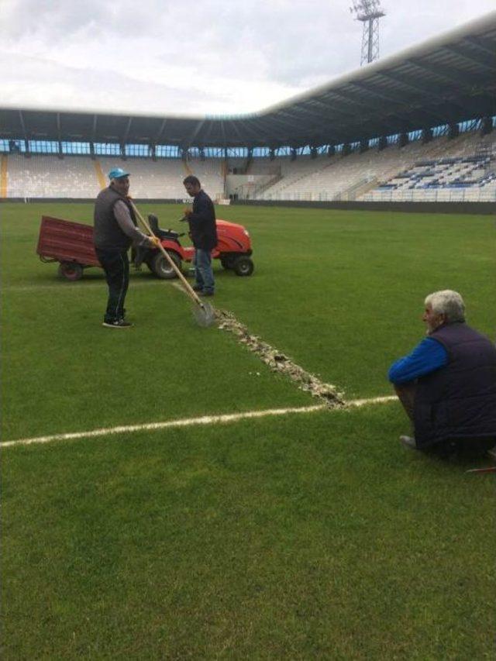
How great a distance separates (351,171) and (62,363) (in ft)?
193

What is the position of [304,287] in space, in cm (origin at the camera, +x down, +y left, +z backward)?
(-80, -104, -1031)

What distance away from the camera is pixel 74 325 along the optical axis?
24.5ft

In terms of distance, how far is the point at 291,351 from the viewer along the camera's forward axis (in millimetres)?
6219

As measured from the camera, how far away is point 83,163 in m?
74.2

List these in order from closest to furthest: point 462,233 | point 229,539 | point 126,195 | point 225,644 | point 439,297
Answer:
1. point 225,644
2. point 229,539
3. point 439,297
4. point 126,195
5. point 462,233

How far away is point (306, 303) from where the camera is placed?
8859 millimetres

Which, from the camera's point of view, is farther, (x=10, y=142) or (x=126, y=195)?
(x=10, y=142)

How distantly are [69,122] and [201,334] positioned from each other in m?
70.0

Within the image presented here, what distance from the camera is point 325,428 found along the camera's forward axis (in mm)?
4195

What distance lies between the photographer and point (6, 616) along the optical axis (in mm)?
2410

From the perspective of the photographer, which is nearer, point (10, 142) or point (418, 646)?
point (418, 646)

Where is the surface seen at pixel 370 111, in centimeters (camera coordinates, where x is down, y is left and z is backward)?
(-2153, -1206, -5469)

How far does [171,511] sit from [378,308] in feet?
19.4

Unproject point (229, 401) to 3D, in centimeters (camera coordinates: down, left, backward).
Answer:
(61, 16, -475)

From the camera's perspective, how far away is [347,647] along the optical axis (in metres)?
2.25

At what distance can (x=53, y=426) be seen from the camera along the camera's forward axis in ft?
13.9

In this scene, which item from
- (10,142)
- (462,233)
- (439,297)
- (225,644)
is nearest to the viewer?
(225,644)

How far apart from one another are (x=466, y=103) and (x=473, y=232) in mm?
32416

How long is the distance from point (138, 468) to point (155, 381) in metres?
1.71

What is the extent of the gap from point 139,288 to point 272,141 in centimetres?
7382

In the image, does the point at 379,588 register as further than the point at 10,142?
No

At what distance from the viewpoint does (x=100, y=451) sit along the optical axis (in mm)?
3832
